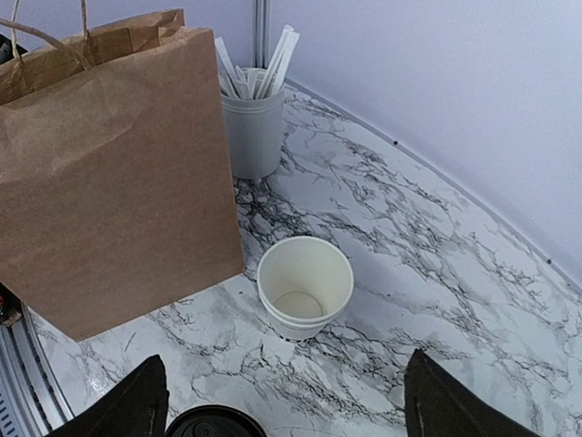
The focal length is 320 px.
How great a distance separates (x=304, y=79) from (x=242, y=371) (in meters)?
0.67

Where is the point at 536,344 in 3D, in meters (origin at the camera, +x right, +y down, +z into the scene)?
(0.383, 0.197, 0.369)

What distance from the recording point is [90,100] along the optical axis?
0.552 feet

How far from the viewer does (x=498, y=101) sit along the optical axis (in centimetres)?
43.7

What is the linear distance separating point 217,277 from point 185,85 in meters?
0.26

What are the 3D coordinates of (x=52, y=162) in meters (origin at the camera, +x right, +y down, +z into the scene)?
(-0.167, -0.039, 0.178)

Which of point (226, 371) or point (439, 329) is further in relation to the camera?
point (439, 329)

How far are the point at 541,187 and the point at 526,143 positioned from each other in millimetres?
85

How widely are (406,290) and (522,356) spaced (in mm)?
221

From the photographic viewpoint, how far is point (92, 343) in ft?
1.10

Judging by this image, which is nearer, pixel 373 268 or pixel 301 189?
pixel 373 268

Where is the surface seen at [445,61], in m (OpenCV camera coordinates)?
(0.273, -0.274, 0.470)

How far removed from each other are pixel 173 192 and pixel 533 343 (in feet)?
1.76

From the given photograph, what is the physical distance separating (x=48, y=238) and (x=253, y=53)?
2.458ft

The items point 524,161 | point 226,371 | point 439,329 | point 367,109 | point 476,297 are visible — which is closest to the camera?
point 226,371

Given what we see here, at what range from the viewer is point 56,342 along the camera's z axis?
12.88 inches

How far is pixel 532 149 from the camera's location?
0.43 meters

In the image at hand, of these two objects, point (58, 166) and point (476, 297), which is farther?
point (476, 297)

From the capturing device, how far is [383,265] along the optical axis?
0.45 meters

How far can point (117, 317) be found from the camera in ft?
1.12

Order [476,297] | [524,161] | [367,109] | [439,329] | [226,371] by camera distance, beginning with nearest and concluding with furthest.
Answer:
[226,371]
[439,329]
[476,297]
[524,161]
[367,109]

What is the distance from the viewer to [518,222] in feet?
1.68

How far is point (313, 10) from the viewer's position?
605 millimetres
